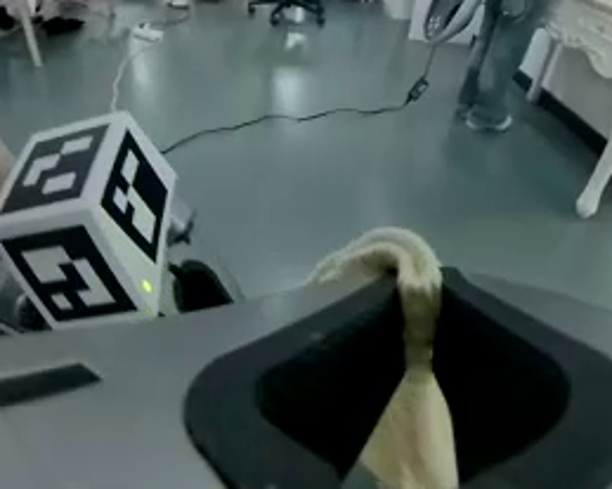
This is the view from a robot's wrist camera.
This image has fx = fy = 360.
Distance between the surface at [495, 8] and the surface at [353, 185] please
Measure in meters.
0.99
How far into the scene is the surface at [277, 145], counting from the camera, in meters?
1.45
Tell me if the surface at [317, 185] is nearer to the camera than 0.63 m.
no
